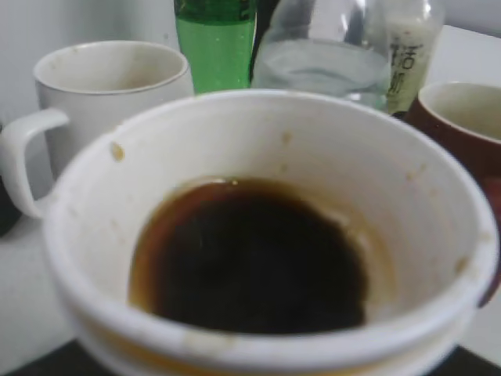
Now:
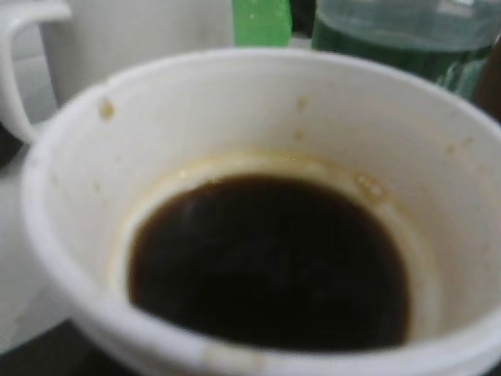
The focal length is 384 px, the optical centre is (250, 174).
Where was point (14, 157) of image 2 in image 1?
[18, 222]
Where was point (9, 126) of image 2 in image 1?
[19, 206]
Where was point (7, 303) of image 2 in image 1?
[19, 345]
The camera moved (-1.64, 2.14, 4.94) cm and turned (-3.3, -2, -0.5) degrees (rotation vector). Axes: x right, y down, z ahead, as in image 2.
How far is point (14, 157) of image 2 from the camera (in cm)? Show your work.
Match in image 1: (18, 222)
Lens distortion: small
Without the rotation = (18, 222) rotated by (3.3, 2, 0.5) degrees = (37, 197)
Shift in y = 197 - 157 = 40 px
Pixels from centre = 197 - 174 = 23 px
Depth = (focal length · move down - pixels from centre · move ahead) / shift = (384 · 2.14 - 23 · 4.94) / 40 = (821.76 - 113.62) / 40 = 708.14 / 40 = 17.7 cm
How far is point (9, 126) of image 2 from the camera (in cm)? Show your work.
Match in image 1: (19, 206)
Lens distortion: small
Without the rotation = (19, 206) rotated by (3.3, 2, 0.5) degrees = (37, 181)
Shift in y = 181 - 126 = 55 px
Pixels from centre = 181 - 174 = 7 px
Depth = (focal length · move down - pixels from centre · move ahead) / shift = (384 · 2.14 - 7 · 4.94) / 55 = (821.76 - 34.58) / 55 = 787.18 / 55 = 14.3 cm
